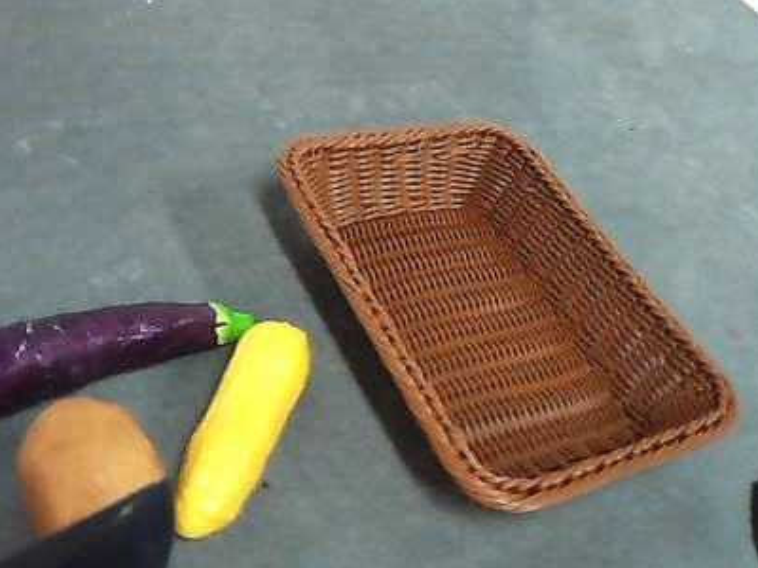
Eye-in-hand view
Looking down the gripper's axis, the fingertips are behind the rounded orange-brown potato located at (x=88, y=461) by 213 millimetres.
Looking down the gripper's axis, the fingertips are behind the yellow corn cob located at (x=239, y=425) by 271 millimetres.
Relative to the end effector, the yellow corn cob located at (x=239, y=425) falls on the left.
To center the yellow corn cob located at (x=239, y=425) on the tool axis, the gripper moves 113 millimetres left and 123 millimetres down.
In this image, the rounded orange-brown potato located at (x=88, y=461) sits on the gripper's left.
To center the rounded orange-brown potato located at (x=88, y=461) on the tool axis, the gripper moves 162 millimetres left and 111 millimetres down.
